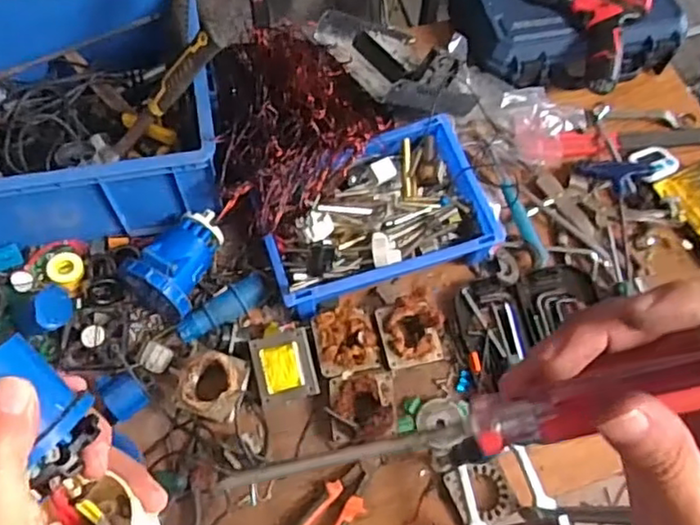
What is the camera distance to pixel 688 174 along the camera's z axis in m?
1.02

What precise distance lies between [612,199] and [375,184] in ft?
1.28

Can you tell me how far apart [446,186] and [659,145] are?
1.322 ft

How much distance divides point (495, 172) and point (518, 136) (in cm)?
10.3

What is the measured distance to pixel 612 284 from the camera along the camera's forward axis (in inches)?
36.57

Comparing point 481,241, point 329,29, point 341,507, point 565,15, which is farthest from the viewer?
point 565,15

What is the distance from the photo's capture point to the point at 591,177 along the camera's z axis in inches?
38.72

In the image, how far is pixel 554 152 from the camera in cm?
100.1

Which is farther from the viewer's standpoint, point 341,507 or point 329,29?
point 329,29

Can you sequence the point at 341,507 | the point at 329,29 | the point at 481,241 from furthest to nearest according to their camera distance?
the point at 329,29
the point at 481,241
the point at 341,507

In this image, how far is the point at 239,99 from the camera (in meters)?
0.79

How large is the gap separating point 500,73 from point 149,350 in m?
0.70

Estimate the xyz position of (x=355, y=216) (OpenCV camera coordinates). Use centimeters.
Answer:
(0.7, -6.6, 87.2)

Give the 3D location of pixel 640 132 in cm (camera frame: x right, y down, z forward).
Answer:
(48.8, -22.0, 104.8)

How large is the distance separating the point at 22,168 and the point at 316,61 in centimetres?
46.2

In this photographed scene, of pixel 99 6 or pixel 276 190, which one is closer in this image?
pixel 276 190

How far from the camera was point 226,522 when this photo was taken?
0.77m

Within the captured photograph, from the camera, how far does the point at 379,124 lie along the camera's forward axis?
2.915 ft

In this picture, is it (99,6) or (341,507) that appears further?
(99,6)

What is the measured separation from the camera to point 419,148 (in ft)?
3.01

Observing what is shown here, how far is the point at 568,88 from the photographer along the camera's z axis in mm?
1077

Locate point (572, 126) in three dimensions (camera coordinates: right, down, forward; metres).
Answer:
(0.357, -0.220, 1.001)

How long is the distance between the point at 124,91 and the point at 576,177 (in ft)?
2.41
